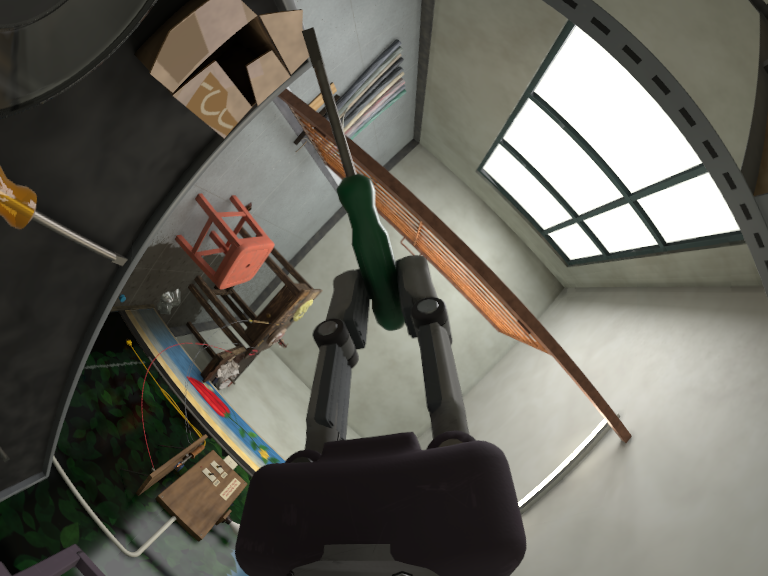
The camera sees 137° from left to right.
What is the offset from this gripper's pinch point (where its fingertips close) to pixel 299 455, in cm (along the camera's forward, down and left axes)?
(-6.2, 3.5, 2.0)

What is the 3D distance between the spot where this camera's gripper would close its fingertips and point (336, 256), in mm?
3538

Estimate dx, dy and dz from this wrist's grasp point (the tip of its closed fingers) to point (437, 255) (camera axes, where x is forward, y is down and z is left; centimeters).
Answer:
(165.0, -18.6, -29.9)

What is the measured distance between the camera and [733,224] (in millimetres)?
938

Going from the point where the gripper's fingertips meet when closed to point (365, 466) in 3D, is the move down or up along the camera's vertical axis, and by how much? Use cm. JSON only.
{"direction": "down", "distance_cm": 2.9}

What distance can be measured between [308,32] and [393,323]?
12.8 cm

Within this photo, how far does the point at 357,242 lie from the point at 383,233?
0.011m

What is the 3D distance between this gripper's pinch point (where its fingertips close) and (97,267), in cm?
24.4

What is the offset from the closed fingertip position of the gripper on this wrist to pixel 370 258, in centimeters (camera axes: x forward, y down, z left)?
(-0.1, -1.6, 0.5)

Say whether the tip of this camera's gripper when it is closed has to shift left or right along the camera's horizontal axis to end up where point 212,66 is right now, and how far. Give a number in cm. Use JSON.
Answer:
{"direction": "left", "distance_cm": 7.6}

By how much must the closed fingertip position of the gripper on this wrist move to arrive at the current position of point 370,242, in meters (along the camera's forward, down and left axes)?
(-0.004, -0.022, 0.005)

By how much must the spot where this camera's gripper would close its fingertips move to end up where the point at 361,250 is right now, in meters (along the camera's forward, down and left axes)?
(-0.003, -0.019, 0.009)

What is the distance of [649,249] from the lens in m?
1.707

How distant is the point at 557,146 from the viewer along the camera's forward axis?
1.867 meters

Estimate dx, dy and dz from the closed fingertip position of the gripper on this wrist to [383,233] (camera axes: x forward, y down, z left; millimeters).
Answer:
(-2, -26, 0)

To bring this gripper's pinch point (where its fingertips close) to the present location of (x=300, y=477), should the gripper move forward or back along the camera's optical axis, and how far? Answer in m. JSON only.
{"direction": "back", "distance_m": 0.075}

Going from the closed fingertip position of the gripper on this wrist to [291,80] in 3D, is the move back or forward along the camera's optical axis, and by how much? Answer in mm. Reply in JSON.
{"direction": "forward", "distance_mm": 84}

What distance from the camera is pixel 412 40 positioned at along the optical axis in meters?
1.793

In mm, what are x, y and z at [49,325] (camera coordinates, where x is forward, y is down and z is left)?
(167, 32, 285)
